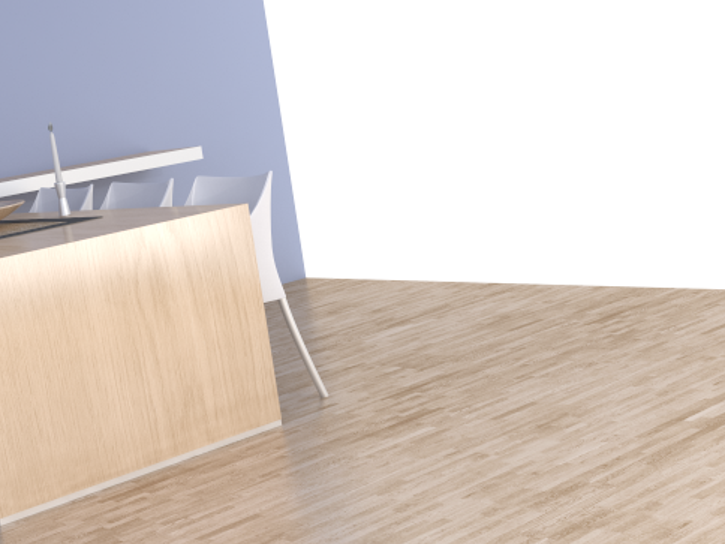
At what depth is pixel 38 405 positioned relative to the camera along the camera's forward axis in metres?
3.69

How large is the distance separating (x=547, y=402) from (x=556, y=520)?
3.37ft

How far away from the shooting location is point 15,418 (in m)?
3.65

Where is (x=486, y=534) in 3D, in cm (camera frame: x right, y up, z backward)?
(28, -59, -308)

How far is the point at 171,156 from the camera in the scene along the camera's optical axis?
6.20 meters

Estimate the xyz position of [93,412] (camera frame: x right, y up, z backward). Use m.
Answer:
(-0.77, -0.40, -3.81)

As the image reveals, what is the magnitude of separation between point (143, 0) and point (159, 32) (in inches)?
7.2

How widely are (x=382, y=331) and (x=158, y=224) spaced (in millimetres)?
1780

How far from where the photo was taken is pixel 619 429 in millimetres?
3734

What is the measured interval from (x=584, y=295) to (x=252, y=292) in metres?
1.97

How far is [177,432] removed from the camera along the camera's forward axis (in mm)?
4007

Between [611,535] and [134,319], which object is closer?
[611,535]

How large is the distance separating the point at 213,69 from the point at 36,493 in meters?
3.64

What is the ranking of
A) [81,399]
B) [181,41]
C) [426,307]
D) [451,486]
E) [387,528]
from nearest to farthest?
[387,528] < [451,486] < [81,399] < [426,307] < [181,41]

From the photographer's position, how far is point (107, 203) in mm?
5189

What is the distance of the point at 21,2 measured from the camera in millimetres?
6166

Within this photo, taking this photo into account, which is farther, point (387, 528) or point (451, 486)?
point (451, 486)

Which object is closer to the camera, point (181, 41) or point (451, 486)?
point (451, 486)

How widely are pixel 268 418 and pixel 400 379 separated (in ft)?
1.99

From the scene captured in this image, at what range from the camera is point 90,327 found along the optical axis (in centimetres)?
380

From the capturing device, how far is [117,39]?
6.52 meters

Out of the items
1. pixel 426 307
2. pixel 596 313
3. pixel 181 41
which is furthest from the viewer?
pixel 181 41

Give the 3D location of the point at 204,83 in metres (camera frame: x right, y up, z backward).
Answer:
(-0.83, 0.99, -6.88)
